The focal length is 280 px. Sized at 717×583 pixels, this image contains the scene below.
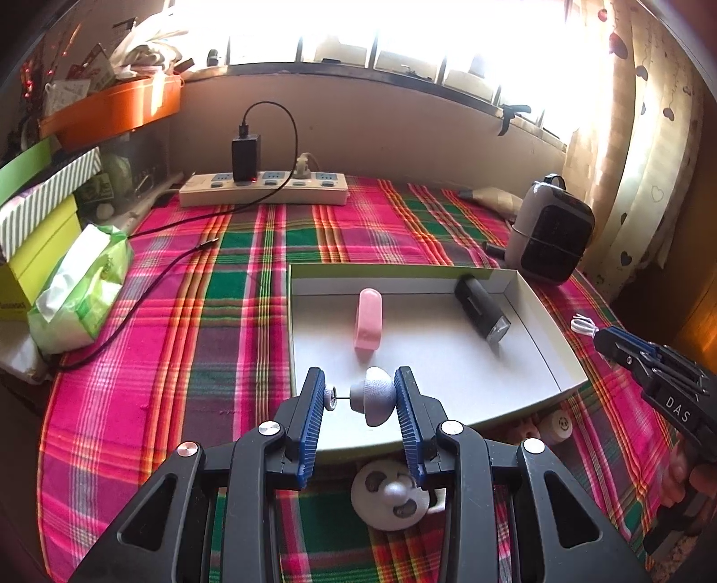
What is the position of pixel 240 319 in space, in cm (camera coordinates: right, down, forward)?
(-9.6, 1.2, 21.3)

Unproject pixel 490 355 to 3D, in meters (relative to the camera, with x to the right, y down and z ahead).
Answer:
(0.119, 0.045, 0.226)

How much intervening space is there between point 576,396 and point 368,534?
0.235 metres

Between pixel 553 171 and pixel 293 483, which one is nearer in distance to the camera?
pixel 293 483

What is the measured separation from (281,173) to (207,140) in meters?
0.206

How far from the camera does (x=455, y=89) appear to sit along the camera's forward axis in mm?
416

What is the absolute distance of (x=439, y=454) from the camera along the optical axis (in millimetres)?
70

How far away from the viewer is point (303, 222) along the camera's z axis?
0.331m

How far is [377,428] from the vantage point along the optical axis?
0.549 ft

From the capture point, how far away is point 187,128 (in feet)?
1.238

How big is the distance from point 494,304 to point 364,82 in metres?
0.457

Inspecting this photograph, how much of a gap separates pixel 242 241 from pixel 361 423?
0.772 ft

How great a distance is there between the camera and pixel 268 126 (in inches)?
16.70

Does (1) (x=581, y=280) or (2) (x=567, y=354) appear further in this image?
(1) (x=581, y=280)

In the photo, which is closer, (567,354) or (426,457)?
(426,457)

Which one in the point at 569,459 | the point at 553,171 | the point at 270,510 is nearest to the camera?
the point at 270,510

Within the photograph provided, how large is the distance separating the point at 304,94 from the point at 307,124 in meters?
0.063

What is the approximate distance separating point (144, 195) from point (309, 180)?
0.304 meters

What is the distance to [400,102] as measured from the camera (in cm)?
42.3

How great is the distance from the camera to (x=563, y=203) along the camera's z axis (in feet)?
0.824

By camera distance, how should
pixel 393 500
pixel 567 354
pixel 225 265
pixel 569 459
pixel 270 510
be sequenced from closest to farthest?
pixel 270 510, pixel 393 500, pixel 569 459, pixel 567 354, pixel 225 265

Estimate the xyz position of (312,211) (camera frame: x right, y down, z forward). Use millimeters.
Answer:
(-62, -126, 356)

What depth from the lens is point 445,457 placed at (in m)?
0.068
